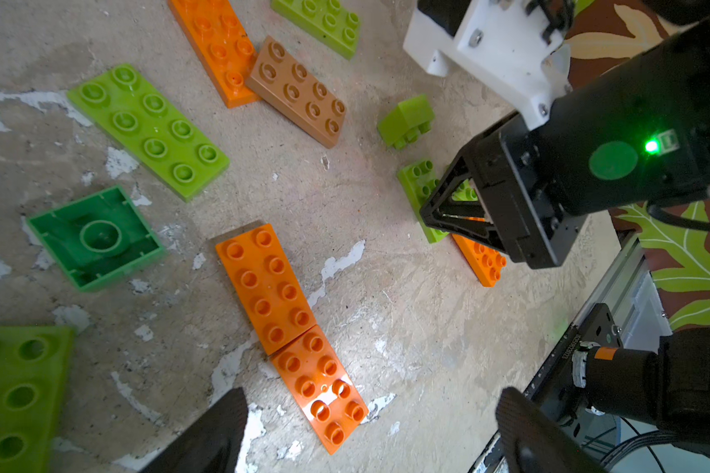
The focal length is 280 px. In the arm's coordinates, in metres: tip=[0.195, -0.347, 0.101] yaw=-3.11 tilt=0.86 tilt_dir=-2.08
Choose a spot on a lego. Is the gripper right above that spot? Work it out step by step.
Lego: pixel (119, 99)
Going straight down, the gripper lands at: (304, 369)
Gap right in the image ≈ -0.101 m
Gap up in the image ≈ 0.125 m
Image right, in the arm's axes = (cos(yaw), sin(yaw)) = (cos(-3.11), sin(-3.11)) = (-1.000, -0.032)
Image up, in the arm's axes = (-sin(yaw), cos(yaw)) = (0.032, -1.000)
Move = gap right * image right + gap up * image up = -0.101 * (-1.000, -0.032) + 0.125 * (0.032, -1.000) = (0.105, -0.122) m
Goal = tip + move = (0.195, -0.347) + (0.105, -0.122) = (0.300, -0.469) m
Length of the move = sqrt(0.105^2 + (-0.122)^2) = 0.161 m
Lined up (within 0.02 m)? 0.161 >= 0.02, so no
